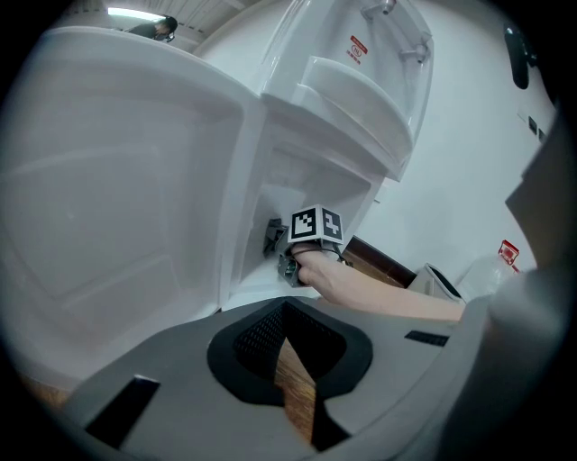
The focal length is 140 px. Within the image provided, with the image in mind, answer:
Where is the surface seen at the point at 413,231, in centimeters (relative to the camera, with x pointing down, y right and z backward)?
(1.9, 68.1, -57.7)

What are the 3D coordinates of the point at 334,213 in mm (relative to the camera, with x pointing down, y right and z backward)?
(-27, 88, -240)

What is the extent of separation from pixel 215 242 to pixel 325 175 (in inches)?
12.88

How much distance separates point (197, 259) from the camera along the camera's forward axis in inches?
6.41

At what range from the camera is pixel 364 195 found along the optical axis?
0.270 meters

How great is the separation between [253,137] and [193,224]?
11.3 centimetres

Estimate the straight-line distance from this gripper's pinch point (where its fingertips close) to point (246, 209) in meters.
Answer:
0.116

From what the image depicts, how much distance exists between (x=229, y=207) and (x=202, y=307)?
203 millimetres

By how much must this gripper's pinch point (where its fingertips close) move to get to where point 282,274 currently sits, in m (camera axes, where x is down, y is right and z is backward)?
(0.041, -0.017, -0.161)

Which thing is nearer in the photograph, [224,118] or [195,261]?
[224,118]

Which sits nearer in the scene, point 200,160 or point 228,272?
point 200,160

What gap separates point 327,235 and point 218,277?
182mm

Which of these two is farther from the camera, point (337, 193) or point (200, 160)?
point (337, 193)

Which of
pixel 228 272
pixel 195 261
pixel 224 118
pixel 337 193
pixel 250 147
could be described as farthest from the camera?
pixel 337 193

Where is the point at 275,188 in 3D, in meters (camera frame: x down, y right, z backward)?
(-0.107, -0.031, -0.355)

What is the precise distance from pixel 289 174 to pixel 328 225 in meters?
0.197

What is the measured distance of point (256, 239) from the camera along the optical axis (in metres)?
0.407

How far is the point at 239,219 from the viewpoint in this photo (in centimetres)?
16.7

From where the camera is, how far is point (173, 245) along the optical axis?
0.128 metres

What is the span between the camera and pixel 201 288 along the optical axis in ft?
0.623

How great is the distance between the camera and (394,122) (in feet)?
0.356

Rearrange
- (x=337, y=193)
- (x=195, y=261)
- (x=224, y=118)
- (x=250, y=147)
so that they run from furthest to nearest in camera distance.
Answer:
1. (x=337, y=193)
2. (x=195, y=261)
3. (x=250, y=147)
4. (x=224, y=118)

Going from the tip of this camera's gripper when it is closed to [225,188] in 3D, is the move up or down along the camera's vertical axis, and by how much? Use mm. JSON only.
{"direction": "up", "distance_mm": 93}

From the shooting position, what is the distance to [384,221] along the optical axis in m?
0.657

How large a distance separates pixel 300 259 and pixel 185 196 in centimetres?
19.9

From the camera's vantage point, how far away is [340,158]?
0.193 meters

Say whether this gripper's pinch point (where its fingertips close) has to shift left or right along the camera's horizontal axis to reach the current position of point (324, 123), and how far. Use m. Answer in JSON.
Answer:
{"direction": "right", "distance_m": 0.031}
